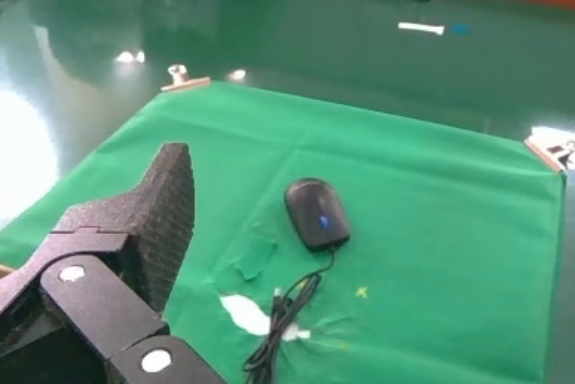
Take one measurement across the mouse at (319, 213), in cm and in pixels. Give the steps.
True span ≈ 6.0 cm
Endpoints: (291, 223), (343, 205)
Apparent span = √((343 - 291)² + (223 - 205)²) = 55 px
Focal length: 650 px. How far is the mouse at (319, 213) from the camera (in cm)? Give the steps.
Depth = focal length · true span / apparent span = 650 · 6.0 / 55 = 70.9 cm
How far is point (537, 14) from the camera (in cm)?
284.9
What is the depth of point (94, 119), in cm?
205.3
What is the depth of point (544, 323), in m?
0.62
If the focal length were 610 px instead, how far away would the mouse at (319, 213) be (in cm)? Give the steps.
Depth = focal length · true span / apparent span = 610 · 6.0 / 55 = 66.5 cm
